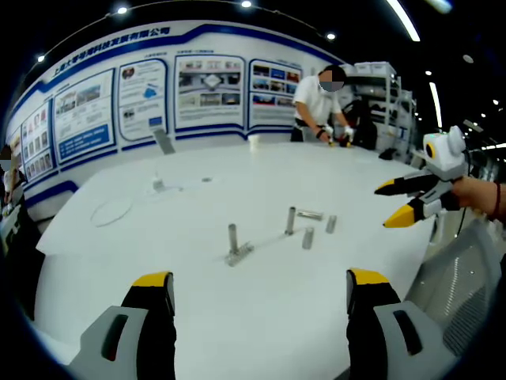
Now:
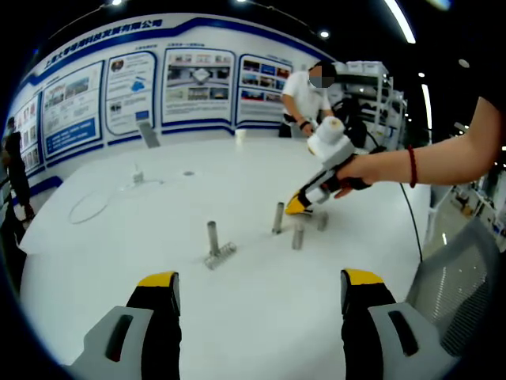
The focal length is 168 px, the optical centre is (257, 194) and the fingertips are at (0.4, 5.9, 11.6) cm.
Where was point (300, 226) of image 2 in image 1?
[311, 228]
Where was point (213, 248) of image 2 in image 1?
[233, 248]
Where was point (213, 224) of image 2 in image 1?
[234, 226]
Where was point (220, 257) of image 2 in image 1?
[239, 255]
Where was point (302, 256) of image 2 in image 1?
[313, 255]
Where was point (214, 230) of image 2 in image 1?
[234, 232]
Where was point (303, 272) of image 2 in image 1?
[313, 269]
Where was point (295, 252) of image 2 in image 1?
[307, 252]
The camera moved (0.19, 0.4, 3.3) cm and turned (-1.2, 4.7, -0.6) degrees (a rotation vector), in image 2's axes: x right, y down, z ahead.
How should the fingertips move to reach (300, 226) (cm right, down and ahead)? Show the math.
Same point in image 1: (311, 228)
Lens distortion: small
Without the rotation = (311, 228) rotated by (1.2, -4.7, 0.6) degrees = (296, 224)
Disparity in x = 296 - 300 = -4 px, too small to triangulate
Depth by eye ≈ 29.2 cm
Right of the camera ≈ 7.9 cm
Down from the camera ≈ 5.9 cm
Offset = (right, down, depth) - fingertips = (7.9, 5.9, 29.2) - (0.4, 5.9, 11.6) = (7.5, 0.0, 17.6) cm
If I closed now, would that point be between the fingertips? no
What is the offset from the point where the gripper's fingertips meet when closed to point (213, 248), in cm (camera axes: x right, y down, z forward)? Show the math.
Same point in image 1: (233, 248)
Lens distortion: small
Without the rotation = (233, 248) rotated by (1.2, -4.7, 0.6) degrees = (218, 245)
Disparity in x = 218 - 213 = 5 px, too small to triangulate
Depth by eye ≈ 22.1 cm
Right of the camera ≈ -6.2 cm
Down from the camera ≈ 7.7 cm
Offset = (right, down, depth) - fingertips = (-6.2, 7.7, 22.1) - (0.4, 5.9, 11.6) = (-6.6, 1.8, 10.5) cm
If I closed now, would that point be between the fingertips? no
